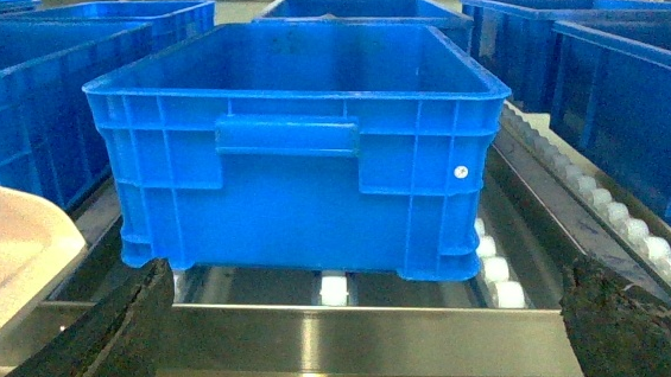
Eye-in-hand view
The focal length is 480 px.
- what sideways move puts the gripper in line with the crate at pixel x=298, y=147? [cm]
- 2.6 centimetres to the left
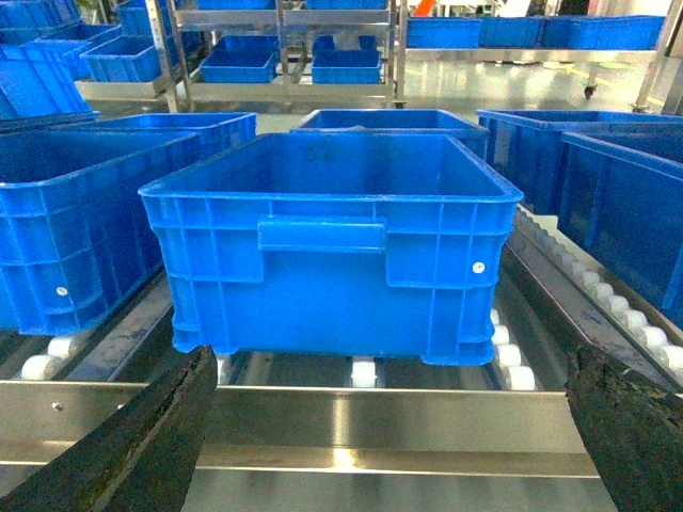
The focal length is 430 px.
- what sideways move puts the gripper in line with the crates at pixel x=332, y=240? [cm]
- 2.4 centimetres to the left
